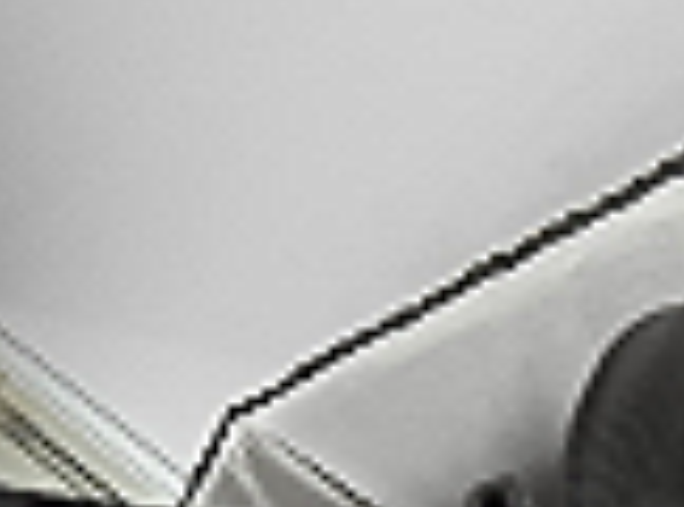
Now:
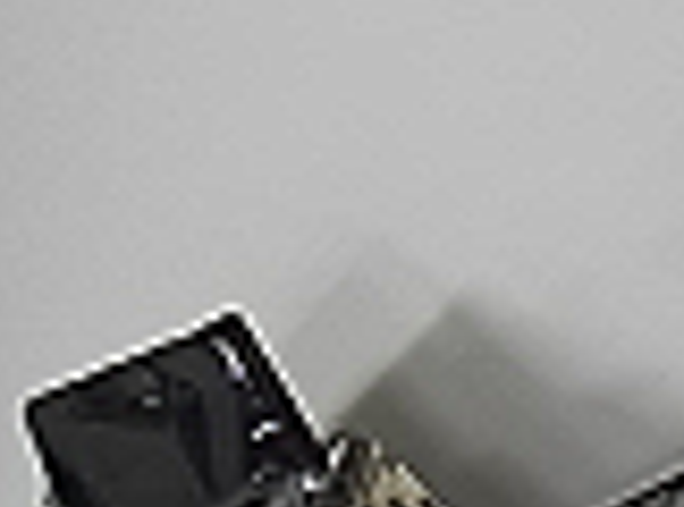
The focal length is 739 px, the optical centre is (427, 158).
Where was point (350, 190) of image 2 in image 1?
out of view
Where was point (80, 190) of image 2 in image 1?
out of view
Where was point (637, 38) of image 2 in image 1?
out of view
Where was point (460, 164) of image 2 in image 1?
out of view
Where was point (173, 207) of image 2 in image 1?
out of view
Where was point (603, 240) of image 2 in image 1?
out of view
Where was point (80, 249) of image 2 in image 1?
out of view
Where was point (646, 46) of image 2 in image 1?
out of view
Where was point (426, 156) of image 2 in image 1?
out of view
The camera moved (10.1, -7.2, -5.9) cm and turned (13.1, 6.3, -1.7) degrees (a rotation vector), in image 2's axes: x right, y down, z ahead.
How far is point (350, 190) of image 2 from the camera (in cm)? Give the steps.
Same point in image 1: out of view, so can't triangulate
Depth by eye ≈ 46.2 cm
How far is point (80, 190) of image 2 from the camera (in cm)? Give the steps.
Same point in image 1: out of view, so can't triangulate
Depth by eye ≈ 57.0 cm
